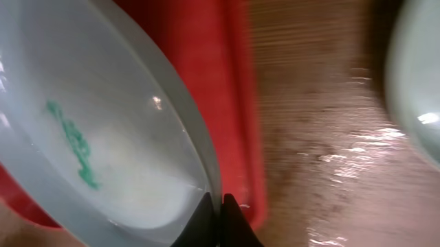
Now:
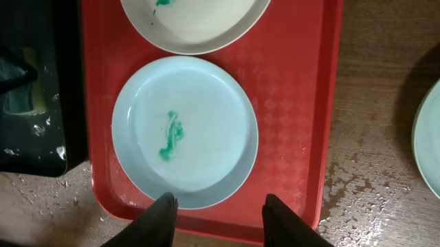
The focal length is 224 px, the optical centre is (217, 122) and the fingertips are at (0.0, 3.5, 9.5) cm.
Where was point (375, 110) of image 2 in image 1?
[329, 35]
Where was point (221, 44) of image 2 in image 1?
out of view
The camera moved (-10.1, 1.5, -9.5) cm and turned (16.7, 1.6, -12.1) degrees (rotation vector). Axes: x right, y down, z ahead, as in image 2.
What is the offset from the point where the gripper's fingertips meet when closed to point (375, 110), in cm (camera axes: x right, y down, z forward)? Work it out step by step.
Same point in image 1: (329, 35)
Lens distortion: small
With the camera's turn undone = (329, 35) rotated by (-16.7, -1.6, 12.1) degrees = (324, 127)
Shift in x = 324 − 375 = -51 px
Pixels from centre = 324 − 217 = 107 px
Depth = (focal length × move right − pixels from centre × move ahead) ÷ shift = (224 × (-10.1) − 107 × (-9.5)) ÷ (-51) = (-2262.4 − (-1016.5)) ÷ (-51) = -1245.9 ÷ (-51) = 24.4 cm
Right of the camera ≈ 17.4 cm
Down from the camera ≈ -1.3 cm
Offset = (right, down, depth) − fingertips = (17.4, -1.3, 24.4) − (0.0, 3.5, 9.5) = (17.4, -4.8, 14.9) cm
Is that point where the fingertips would close? no
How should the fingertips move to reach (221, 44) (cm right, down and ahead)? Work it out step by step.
Same point in image 1: out of view, so can't triangulate
Estimated depth ≈ 25.3 cm
Right of the camera = (x − centre x) × depth ÷ focal length = (221 − 217) × 25.3 ÷ 224 = 0.5 cm
Down from the camera = (y − centre y) × depth ÷ focal length = (44 − 122) × 25.3 ÷ 224 = -8.8 cm
Offset = (right, down, depth) − fingertips = (0.5, -8.8, 25.3) − (0.0, 3.5, 9.5) = (0.5, -12.3, 15.8) cm
Is that point where the fingertips would close? no
